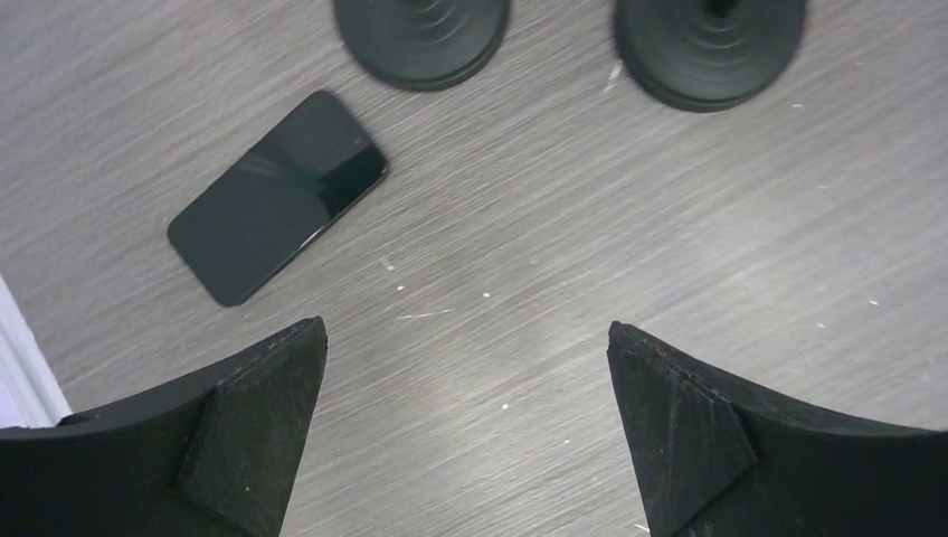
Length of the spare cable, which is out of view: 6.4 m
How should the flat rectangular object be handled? Grip it gently by its long edges and avoid pressing on its glossy face.
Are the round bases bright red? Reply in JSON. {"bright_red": false, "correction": "The round bases are black or dark grey."}
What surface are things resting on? A scuffed grey wood-grain surface
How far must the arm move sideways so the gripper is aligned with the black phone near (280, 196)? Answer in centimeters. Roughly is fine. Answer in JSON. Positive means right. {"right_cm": -12}
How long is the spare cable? 6.4 m
